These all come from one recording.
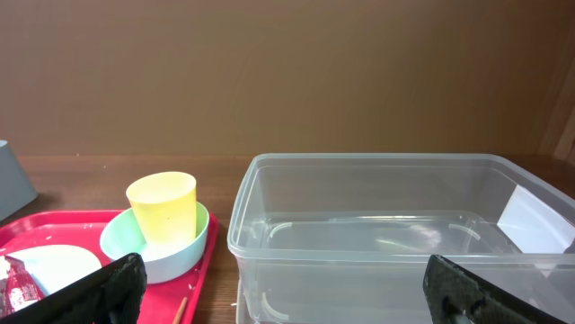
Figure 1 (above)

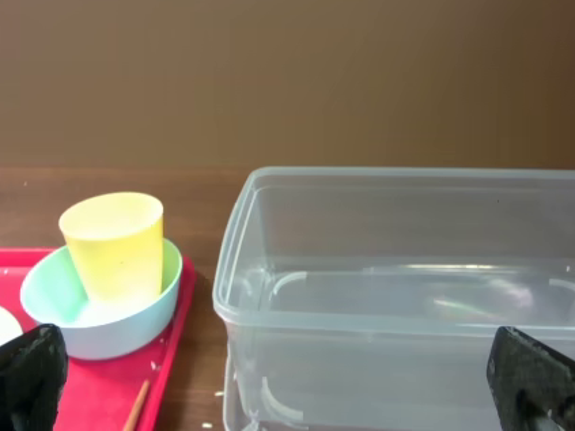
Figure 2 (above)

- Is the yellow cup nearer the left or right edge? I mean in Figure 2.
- left
